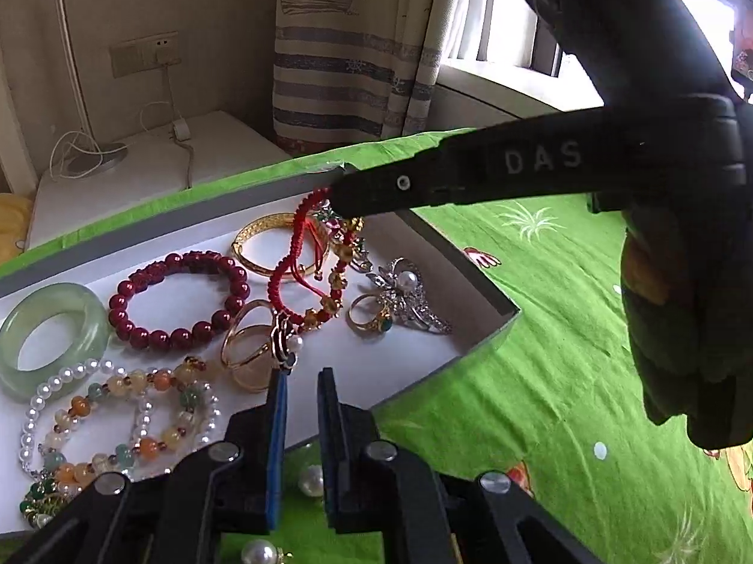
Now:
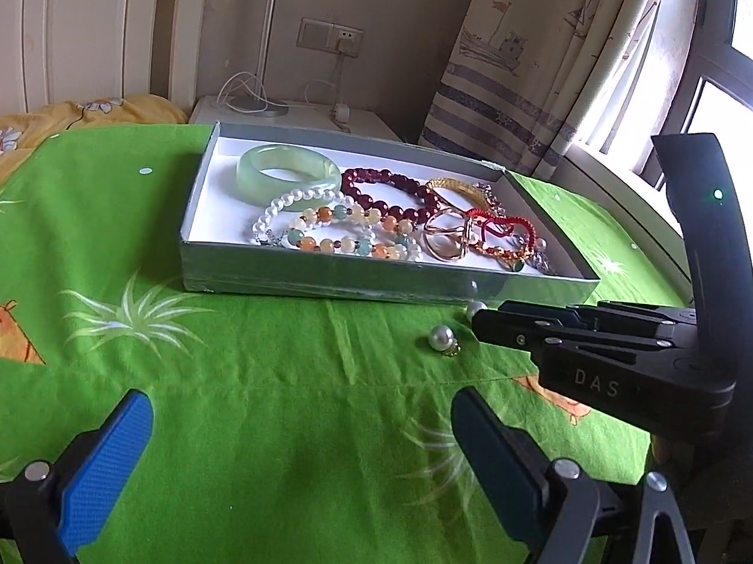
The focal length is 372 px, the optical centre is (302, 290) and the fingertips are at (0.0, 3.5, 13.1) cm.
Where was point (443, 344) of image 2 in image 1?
out of view
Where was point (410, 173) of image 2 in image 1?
[203, 235]
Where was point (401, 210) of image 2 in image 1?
[186, 333]
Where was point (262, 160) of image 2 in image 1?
[26, 322]
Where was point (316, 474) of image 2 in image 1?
out of view
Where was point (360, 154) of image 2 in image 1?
[144, 242]
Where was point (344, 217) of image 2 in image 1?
[104, 398]
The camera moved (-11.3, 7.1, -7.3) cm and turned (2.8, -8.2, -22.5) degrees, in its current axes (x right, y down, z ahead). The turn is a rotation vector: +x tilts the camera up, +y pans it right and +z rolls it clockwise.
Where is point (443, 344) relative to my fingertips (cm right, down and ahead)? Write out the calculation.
Same point in image 1: out of view, so can't triangulate
Estimated depth ≈ 18.1 cm
Right of the camera ≈ 7.3 cm
Down from the camera ≈ 2.8 cm
Offset = (right, down, depth) - fingertips = (7.3, 2.8, 18.1) - (0.0, 3.5, 13.1) = (7.3, -0.7, 5.0) cm
Would the fingertips close on that exact spot? no
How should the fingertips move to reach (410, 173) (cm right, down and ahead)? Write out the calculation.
Same point in image 1: (203, 235)
Lens distortion: small
Without the rotation = (203, 235) rotated by (-2.8, 8.2, 22.5) degrees = (281, 232)
Shift in x = 281 - 410 = -129 px
Pixels from centre = 281 - 302 = -21 px
Depth = (focal length · move right - pixels from centre · move ahead) / shift = (372 · (-11.3) - (-21) · (-7.3)) / (-129) = (-4203.6 - 153.3) / (-129) = -4356.9 / (-129) = 33.8 cm
Right of the camera ≈ 10.5 cm
Down from the camera ≈ -11.4 cm
Offset = (right, down, depth) - fingertips = (10.5, -11.4, 33.8) - (0.0, 3.5, 13.1) = (10.5, -14.9, 20.7) cm
Would the fingertips close on that exact spot? no
